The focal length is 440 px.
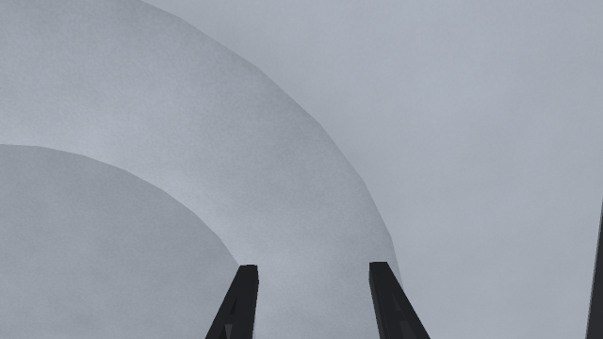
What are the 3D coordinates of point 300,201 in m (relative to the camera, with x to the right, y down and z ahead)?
(0.000, 0.010, 0.134)

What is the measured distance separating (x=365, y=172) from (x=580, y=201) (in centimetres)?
7.5

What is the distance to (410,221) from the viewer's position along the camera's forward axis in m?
0.15

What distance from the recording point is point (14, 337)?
172 millimetres

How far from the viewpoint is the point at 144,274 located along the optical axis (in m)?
0.16

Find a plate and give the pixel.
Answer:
[167,185]

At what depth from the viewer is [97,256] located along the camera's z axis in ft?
0.50

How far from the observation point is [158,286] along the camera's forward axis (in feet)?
0.53

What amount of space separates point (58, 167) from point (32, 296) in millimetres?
59

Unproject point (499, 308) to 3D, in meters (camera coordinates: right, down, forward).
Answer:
(0.078, 0.055, 0.172)

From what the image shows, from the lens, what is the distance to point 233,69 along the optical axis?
0.11 metres

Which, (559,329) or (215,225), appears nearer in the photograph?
(215,225)

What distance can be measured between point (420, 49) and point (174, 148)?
0.251 ft

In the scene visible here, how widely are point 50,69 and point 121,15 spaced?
0.03 metres

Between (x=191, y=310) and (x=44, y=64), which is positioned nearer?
(x=44, y=64)

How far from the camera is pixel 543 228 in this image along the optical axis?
15.4 cm

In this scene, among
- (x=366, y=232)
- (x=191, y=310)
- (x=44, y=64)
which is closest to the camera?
(x=44, y=64)

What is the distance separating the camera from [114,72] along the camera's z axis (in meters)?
0.12
